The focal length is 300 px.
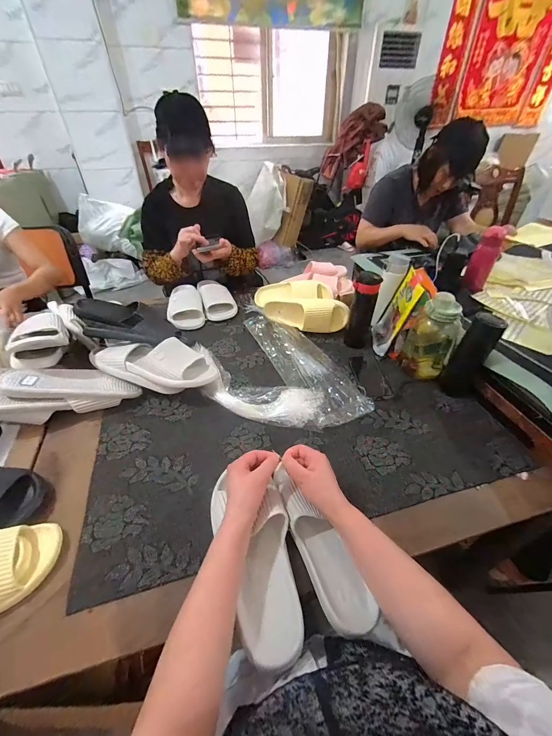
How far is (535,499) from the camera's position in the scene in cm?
55.1

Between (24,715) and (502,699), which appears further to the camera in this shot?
(24,715)

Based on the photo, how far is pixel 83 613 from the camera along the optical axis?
41.4 centimetres

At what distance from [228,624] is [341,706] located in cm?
14.6

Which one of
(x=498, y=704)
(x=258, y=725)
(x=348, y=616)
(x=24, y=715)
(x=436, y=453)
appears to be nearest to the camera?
(x=498, y=704)

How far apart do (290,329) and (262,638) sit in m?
0.721

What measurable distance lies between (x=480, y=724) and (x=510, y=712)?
1.34 inches

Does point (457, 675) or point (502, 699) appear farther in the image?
point (457, 675)

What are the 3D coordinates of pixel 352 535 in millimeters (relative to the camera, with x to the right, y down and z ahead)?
(106, 232, 420)

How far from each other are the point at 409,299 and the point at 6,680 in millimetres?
970

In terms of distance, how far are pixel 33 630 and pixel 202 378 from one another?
47.1 centimetres

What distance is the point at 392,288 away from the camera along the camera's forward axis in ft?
2.928

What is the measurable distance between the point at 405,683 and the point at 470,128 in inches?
58.69

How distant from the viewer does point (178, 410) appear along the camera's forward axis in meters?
0.695

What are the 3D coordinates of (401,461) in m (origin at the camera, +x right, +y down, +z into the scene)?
(0.250, 0.188, 0.603)

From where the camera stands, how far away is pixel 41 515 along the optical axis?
1.672ft

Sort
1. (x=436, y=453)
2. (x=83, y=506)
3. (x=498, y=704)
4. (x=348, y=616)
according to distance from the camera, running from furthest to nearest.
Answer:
(x=436, y=453)
(x=83, y=506)
(x=348, y=616)
(x=498, y=704)

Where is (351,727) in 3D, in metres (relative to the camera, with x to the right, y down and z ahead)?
(0.068, 0.325, 0.273)

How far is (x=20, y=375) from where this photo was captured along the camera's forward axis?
2.035ft

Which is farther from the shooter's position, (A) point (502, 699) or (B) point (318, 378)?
(B) point (318, 378)

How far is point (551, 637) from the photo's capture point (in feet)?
2.926

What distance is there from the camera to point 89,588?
43.4 centimetres

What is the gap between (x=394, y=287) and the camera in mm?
886
